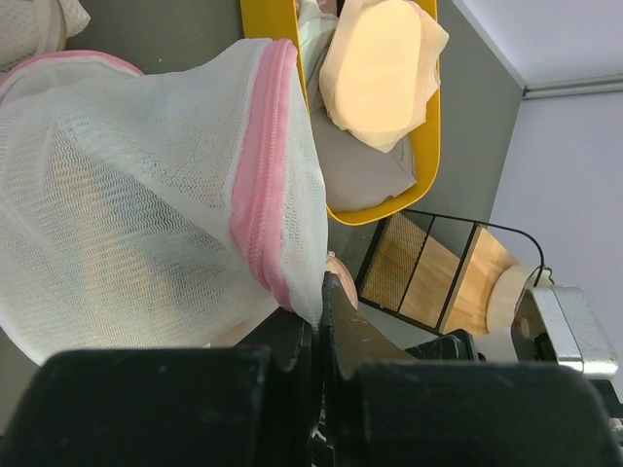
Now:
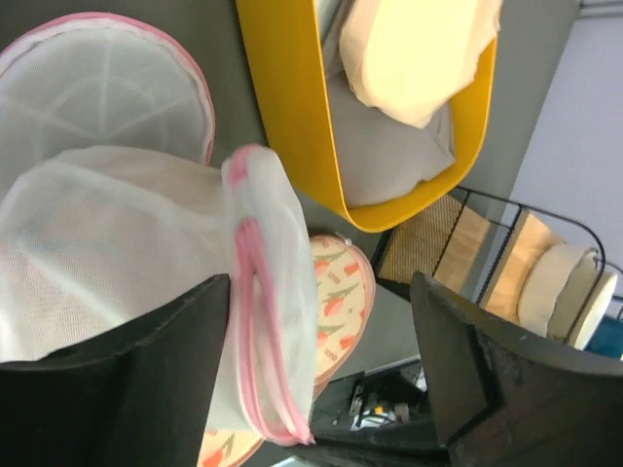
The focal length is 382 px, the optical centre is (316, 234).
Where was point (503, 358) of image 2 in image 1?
on the gripper
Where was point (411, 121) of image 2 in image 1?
[377, 145]
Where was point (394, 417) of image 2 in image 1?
hidden
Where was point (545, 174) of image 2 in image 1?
[512, 224]
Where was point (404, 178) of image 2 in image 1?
[374, 191]
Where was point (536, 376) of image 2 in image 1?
on the gripper
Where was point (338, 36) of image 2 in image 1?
[318, 76]
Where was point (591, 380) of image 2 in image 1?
on the gripper
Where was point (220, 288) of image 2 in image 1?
on the gripper
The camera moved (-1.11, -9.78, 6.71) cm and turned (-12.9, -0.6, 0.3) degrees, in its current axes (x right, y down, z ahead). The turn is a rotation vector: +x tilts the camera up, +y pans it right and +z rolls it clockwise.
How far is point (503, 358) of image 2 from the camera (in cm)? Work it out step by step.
In image 1: it moves with the camera, so can't triangulate
Estimated depth ≈ 7.3 cm
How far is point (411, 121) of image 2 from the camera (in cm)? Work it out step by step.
In image 1: (377, 145)
Lens distortion: small
With the camera's turn undone = (377, 145) rotated by (12.9, 0.6, -0.3) degrees = (386, 47)
Shift in y = 47 - 121 = -74 px
Pixels from centre = 47 - 234 = -187 px
Depth = (focal length · move down - pixels from centre · move ahead) / shift = (382 · (-9.78) - (-187) · 6.71) / (-74) = (-3735.96 - (-1254.77)) / (-74) = -2481.19 / (-74) = 33.5 cm
